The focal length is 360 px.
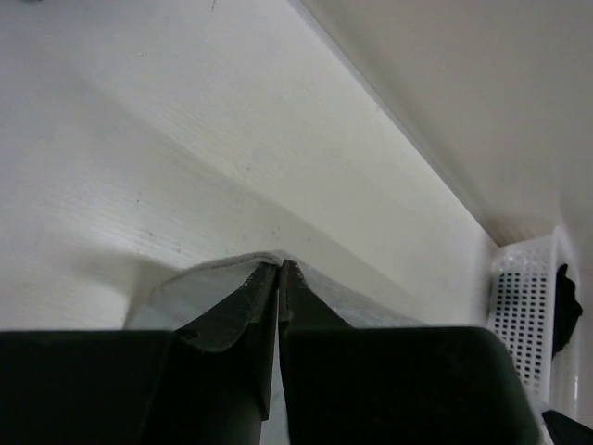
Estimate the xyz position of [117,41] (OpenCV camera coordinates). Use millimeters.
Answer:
(-113, -122, 234)

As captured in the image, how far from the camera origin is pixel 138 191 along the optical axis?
240mm

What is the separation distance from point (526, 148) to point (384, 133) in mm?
202

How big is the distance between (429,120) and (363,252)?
0.717 ft

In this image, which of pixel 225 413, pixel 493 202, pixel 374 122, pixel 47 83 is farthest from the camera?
pixel 493 202

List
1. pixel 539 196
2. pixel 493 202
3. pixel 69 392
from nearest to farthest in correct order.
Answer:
pixel 69 392 → pixel 539 196 → pixel 493 202

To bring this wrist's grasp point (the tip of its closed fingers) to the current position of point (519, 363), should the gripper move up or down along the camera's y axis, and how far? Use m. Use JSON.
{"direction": "down", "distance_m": 0.200}

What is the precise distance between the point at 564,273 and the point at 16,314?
858 millimetres

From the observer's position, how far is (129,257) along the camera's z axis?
0.234 metres

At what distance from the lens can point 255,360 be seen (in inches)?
3.02

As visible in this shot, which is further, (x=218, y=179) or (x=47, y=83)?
(x=218, y=179)

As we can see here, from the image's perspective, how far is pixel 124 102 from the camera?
23.6 cm

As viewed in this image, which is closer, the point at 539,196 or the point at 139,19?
the point at 139,19

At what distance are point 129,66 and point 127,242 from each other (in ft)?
0.385

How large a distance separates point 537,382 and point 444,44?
0.500m

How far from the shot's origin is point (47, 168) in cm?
20.5

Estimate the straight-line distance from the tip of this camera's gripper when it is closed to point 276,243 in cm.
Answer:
17.0

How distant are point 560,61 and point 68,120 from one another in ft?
1.418

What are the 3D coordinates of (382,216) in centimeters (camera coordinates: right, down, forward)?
(11.1, -1.3, 43.3)

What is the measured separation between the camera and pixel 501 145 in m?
0.484

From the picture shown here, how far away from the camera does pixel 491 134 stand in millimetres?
473

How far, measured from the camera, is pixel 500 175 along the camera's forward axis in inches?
21.57

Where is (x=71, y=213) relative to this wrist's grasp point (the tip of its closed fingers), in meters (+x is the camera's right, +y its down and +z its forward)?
(-0.125, -0.025, 0.063)

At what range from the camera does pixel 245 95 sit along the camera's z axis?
0.303 metres

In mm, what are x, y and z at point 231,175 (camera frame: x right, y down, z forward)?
(-47, -42, 290)

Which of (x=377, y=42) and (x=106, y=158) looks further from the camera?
(x=377, y=42)

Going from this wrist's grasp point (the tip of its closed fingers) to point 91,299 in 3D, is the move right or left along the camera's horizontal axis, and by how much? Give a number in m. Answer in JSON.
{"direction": "left", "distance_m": 0.116}
